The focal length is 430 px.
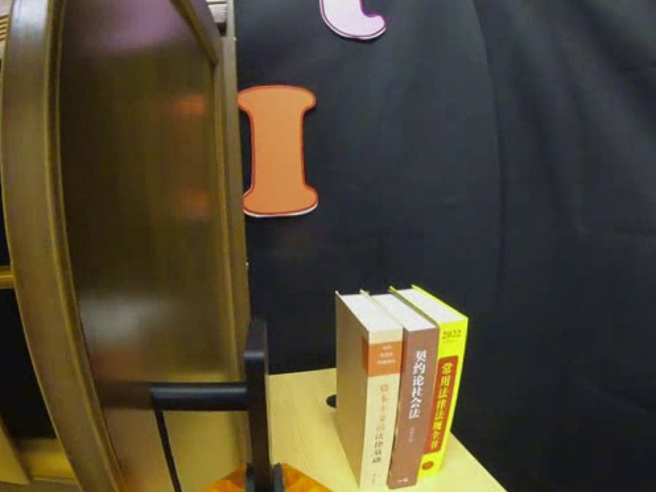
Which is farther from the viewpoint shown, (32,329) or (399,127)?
(399,127)

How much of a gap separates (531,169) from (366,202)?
44.1 cm

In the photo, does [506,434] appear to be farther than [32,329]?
Yes

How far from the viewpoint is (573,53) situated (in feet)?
2.561

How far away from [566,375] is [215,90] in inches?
37.88

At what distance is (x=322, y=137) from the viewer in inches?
36.21

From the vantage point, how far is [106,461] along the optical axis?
97 millimetres

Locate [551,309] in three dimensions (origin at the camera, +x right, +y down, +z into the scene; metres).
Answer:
(0.544, 0.161, 0.904)

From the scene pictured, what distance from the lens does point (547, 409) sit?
2.850 ft

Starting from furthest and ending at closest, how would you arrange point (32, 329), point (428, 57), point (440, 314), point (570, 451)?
point (428, 57) → point (570, 451) → point (440, 314) → point (32, 329)

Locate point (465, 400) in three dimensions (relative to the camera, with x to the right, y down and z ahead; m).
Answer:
(0.400, 0.476, 1.064)

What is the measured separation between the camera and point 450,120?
992 mm

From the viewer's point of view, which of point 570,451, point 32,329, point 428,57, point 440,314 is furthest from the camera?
point 428,57

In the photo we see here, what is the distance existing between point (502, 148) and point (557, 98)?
0.761 ft

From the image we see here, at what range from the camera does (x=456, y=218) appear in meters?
1.009

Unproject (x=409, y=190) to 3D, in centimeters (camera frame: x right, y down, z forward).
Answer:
(19.7, -14.9, 98.0)

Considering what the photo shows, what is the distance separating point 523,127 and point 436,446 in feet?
2.864

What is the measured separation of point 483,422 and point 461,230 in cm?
62.2

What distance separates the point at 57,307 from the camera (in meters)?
0.089

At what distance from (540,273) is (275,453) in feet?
2.478

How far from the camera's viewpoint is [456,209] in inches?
39.67

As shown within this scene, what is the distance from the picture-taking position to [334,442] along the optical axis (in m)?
0.637
